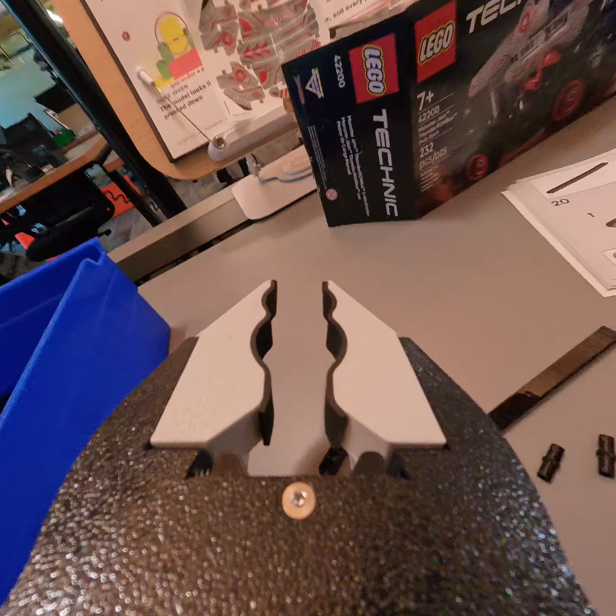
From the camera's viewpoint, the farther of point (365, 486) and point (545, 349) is point (545, 349).
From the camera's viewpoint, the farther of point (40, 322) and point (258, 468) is point (40, 322).
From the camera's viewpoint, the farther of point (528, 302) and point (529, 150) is point (529, 150).
